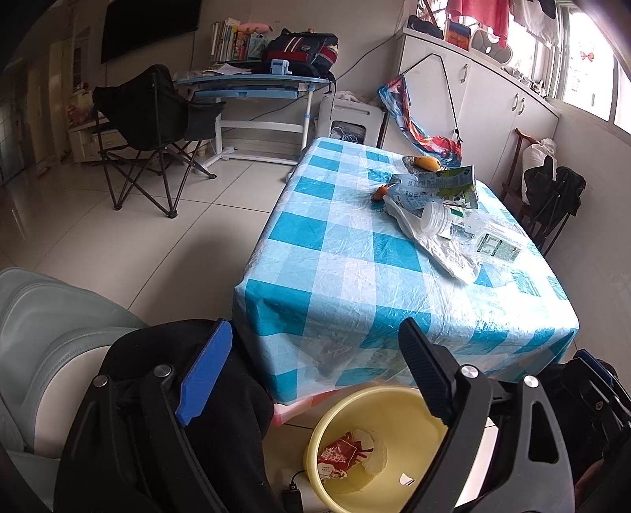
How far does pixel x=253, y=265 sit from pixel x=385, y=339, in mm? That's roughly 137 mm.
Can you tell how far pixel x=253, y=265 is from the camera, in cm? Around 21.5 cm.
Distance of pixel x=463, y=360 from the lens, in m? Close to 0.223 m.
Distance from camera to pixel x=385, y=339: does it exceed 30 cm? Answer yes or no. no
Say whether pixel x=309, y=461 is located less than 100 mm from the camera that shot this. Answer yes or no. no
